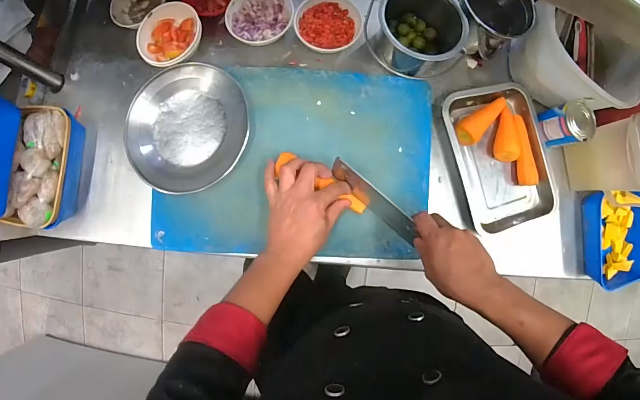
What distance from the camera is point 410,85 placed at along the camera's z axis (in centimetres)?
60.8

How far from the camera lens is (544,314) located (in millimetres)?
369

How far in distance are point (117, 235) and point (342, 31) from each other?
1.661 feet

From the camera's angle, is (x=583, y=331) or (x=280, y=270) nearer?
(x=583, y=331)

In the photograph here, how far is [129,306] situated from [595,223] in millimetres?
1611

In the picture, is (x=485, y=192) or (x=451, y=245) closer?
(x=451, y=245)

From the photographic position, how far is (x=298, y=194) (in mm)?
513

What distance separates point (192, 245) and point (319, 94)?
0.313 metres

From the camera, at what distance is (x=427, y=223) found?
0.470m

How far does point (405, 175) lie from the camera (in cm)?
60.1

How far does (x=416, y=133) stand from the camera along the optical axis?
1.987 ft

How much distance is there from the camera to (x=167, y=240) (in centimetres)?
57.5

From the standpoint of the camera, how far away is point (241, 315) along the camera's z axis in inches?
16.90

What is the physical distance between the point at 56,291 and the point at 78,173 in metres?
1.184

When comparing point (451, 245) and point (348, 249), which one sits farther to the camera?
point (348, 249)

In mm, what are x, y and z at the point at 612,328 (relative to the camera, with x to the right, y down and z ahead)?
(1651, 691, 1593)

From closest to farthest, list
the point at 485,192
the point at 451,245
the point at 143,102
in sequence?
the point at 451,245
the point at 143,102
the point at 485,192

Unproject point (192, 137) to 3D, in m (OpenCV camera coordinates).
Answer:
(-0.204, -0.102, 0.580)

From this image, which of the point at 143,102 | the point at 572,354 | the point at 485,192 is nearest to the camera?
the point at 572,354

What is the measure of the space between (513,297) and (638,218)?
50.8 cm

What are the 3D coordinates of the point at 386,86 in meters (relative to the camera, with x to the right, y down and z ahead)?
(0.107, -0.190, 0.607)

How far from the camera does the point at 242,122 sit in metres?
0.560

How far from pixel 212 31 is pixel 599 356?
0.739 meters
